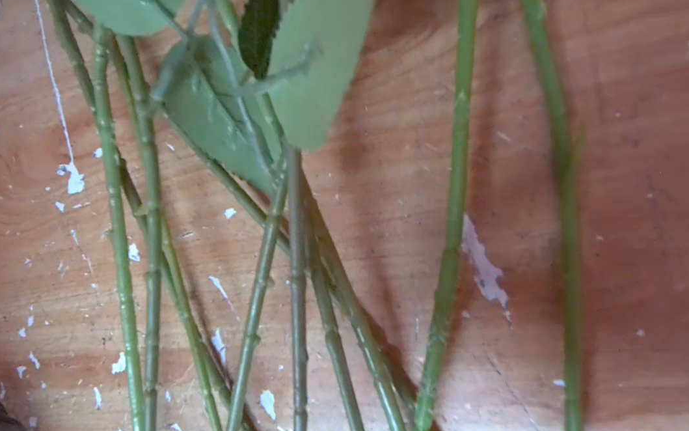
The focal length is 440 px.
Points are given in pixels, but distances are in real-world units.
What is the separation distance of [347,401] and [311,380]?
14 millimetres

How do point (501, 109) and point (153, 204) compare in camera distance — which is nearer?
point (501, 109)

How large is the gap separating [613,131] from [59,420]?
0.246 metres

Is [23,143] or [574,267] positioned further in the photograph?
[23,143]

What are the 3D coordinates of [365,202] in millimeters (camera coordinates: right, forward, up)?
(7, 144, 4)

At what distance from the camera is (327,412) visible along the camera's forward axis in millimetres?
152

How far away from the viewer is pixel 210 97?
14.5 centimetres

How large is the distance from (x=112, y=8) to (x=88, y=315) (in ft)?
0.424

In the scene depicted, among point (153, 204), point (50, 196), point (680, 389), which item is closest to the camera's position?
point (680, 389)

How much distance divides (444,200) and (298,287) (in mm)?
51

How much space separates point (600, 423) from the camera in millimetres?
118

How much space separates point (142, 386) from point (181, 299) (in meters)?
0.042

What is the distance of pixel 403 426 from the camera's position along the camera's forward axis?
0.461 feet

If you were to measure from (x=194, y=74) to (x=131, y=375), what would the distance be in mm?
120

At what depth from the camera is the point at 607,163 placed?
0.115 m

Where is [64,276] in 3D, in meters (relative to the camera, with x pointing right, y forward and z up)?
(-0.124, 0.202, -0.025)

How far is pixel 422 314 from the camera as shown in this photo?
137 mm

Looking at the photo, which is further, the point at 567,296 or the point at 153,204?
the point at 153,204

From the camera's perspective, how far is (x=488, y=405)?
0.426ft

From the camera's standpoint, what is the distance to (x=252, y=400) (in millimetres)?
164

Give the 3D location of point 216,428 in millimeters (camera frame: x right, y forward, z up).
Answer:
(-48, 171, -76)

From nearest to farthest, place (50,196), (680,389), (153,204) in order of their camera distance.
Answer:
(680,389)
(153,204)
(50,196)

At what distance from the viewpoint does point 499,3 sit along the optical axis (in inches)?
4.91
